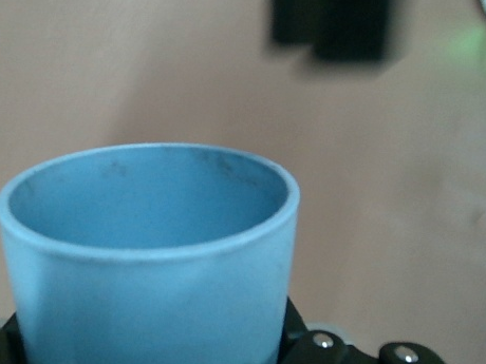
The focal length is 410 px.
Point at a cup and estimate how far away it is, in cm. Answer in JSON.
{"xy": [148, 252], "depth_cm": 7.8}
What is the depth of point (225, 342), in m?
0.090
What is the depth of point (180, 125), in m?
0.553
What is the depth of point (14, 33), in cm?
52.7
